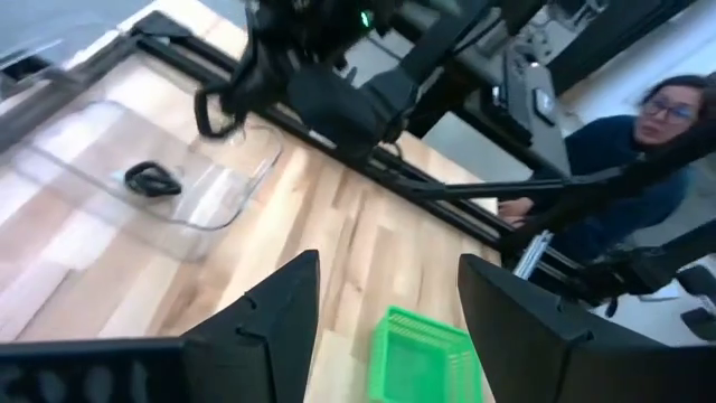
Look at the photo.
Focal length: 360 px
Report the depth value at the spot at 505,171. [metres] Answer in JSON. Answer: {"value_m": 0.942}
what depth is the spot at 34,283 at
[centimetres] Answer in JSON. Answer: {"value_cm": 33.9}
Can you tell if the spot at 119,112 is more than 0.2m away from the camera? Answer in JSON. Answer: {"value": true}
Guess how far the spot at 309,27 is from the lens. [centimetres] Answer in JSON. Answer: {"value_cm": 24.8}
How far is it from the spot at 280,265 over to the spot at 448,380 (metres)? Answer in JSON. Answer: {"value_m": 0.285}
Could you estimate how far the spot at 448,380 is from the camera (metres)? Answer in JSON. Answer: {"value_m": 0.508}
